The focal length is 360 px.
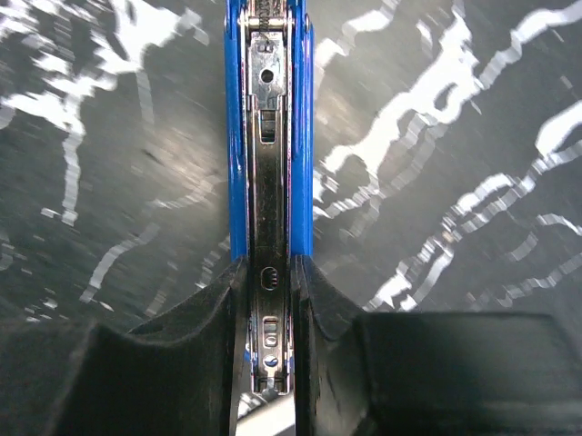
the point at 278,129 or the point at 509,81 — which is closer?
the point at 278,129

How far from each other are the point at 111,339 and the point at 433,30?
0.494 feet

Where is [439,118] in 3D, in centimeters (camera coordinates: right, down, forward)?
(6.1, -4.3, 14.7)

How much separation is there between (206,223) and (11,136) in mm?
83

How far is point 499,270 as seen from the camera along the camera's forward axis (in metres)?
0.174

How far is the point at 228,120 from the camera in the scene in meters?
0.127

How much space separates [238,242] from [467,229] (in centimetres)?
10.6

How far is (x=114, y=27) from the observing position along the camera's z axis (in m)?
0.129

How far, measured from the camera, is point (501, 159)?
155 mm

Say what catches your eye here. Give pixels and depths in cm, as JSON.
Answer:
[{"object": "blue stapler", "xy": [270, 109], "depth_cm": 11.8}]

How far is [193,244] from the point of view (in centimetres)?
16.0

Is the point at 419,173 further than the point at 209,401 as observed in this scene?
Yes

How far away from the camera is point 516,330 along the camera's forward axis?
34mm

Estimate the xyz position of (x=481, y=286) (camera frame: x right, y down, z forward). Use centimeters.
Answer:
(9.5, 3.3, 17.7)

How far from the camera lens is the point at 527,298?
181 millimetres

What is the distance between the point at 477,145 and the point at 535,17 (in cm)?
5.1

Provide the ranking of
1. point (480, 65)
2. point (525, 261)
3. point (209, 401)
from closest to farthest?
1. point (209, 401)
2. point (480, 65)
3. point (525, 261)

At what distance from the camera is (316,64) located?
137 mm
